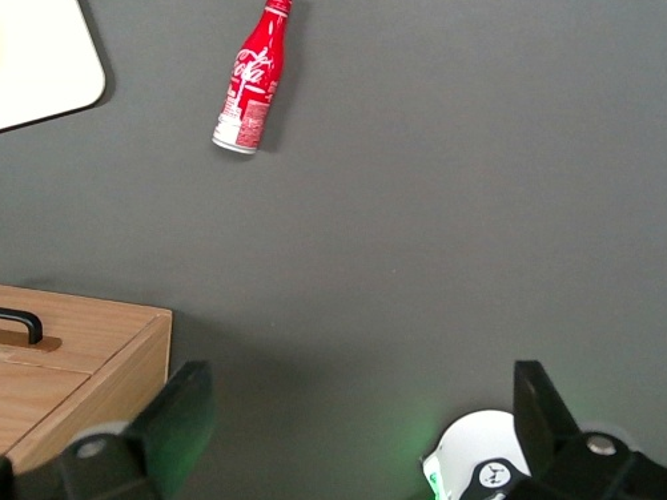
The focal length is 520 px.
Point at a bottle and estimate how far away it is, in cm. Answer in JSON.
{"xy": [257, 67], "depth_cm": 58.5}
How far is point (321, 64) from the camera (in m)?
0.635
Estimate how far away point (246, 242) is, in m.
0.673
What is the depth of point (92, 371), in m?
0.537
